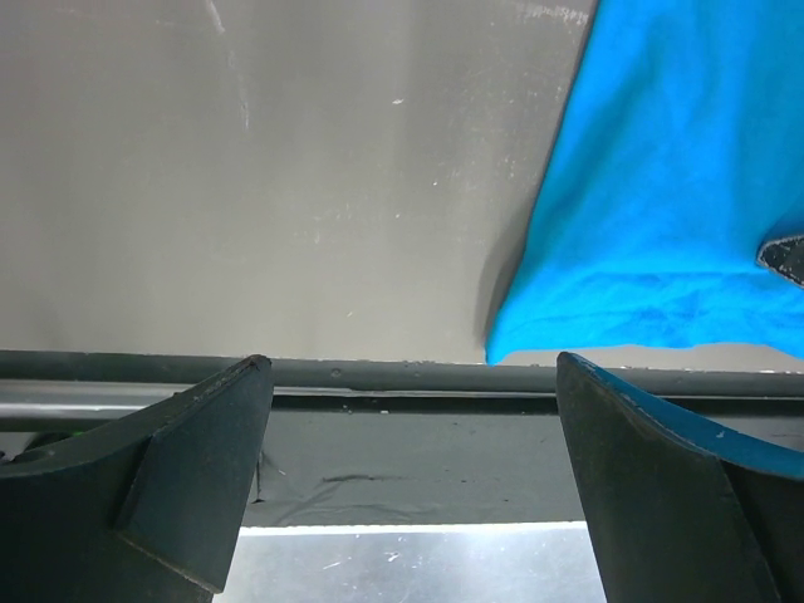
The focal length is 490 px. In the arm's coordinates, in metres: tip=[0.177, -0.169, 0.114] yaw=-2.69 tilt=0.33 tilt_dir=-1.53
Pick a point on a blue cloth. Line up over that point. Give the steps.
Blue cloth: at (676, 166)
Going straight down, the gripper lands at: (384, 226)
Gap right in the picture ≈ 0.131 m
Gap up in the picture ≈ 0.029 m
Picture right, in the arm's axes = (cos(yaw), sin(yaw)) = (cos(-2.69), sin(-2.69)) = (-0.900, -0.436)
Picture up, in the arm's axes = (-sin(yaw), cos(yaw)) = (0.436, -0.900)
Move = gap right × picture right + gap up × picture up = 0.131 × (-0.900, -0.436) + 0.029 × (0.436, -0.900) = (-0.105, -0.083) m
Target = tip + move = (0.177, -0.169) + (-0.105, -0.083) = (0.072, -0.252) m
Distance to move = √((-0.105)² + (-0.083)²) = 0.134 m
Lined up before moving (within 0.02 m)? 0.134 ≥ 0.02, so no
